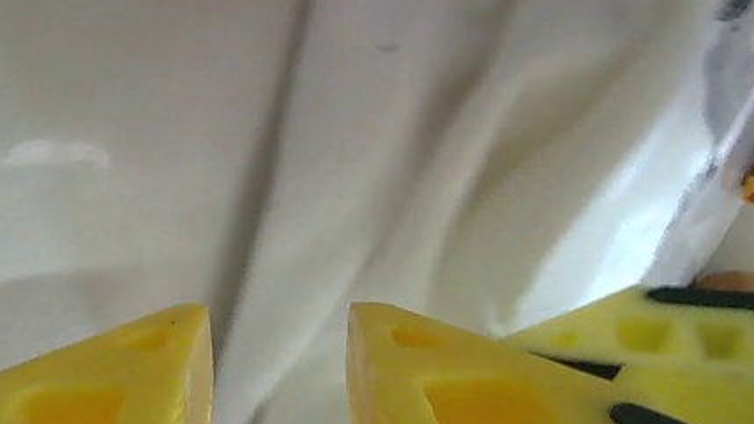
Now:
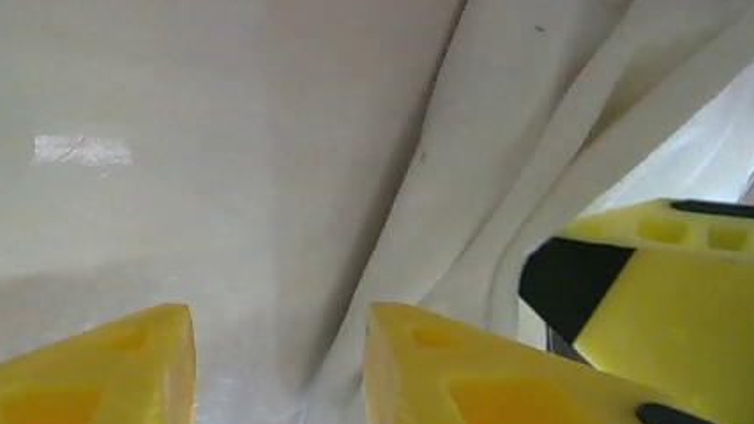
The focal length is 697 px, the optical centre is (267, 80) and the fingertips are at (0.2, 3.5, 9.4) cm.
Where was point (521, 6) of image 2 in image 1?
[373, 13]
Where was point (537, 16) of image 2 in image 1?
[392, 27]
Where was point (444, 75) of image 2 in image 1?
[292, 106]
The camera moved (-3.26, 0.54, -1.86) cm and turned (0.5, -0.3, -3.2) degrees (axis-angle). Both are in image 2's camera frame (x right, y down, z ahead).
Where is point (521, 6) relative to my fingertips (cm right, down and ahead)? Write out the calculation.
Same point in image 1: (373, 13)
Lens distortion: small
With the camera's turn undone = (373, 13) rotated by (-0.5, 0.3, 3.2) degrees = (380, 25)
Disparity in x = 380 − 521 = -141 px
Pixels from centre = 380 − 267 = 113 px
Depth = (focal length × move right − pixels from centre × move ahead) / disparity = (697 × (-3.26) − 113 × (-1.86)) / (-141) = (-2272.22 − (-210.18)) / (-141) = -2062.04 / (-141) = 14.6 cm
Right of the camera = (x − centre x) × depth / focal length = (521 − 267) × 14.6 / 697 = 5.3 cm
Down from the camera = (y − centre y) × depth / focal length = (6 − 80) × 14.6 / 697 = -1.6 cm
Offset = (right, down, depth) − fingertips = (5.3, -1.6, 14.6) − (0.2, 3.5, 9.4) = (5.1, -5.1, 5.2) cm
Would the fingertips close on that exact spot? no
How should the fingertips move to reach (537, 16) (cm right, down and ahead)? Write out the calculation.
Same point in image 1: (392, 27)
Lens distortion: small
With the camera's turn undone = (392, 27) rotated by (-0.5, 0.3, 3.2) degrees = (398, 40)
Disparity in x = 398 − 537 = -139 px
Pixels from centre = 398 − 267 = 131 px
Depth = (focal length × move right − pixels from centre × move ahead) / disparity = (697 × (-3.26) − 131 × (-1.86)) / (-139) = (-2272.22 − (-243.66)) / (-139) = -2028.56 / (-139) = 14.6 cm
Right of the camera = (x − centre x) × depth / focal length = (537 − 267) × 14.6 / 697 = 5.7 cm
Down from the camera = (y − centre y) × depth / focal length = (16 − 80) × 14.6 / 697 = -1.3 cm
Offset = (right, down, depth) − fingertips = (5.7, -1.3, 14.6) − (0.2, 3.5, 9.4) = (5.5, -4.8, 5.2) cm
Would the fingertips close on that exact spot? no
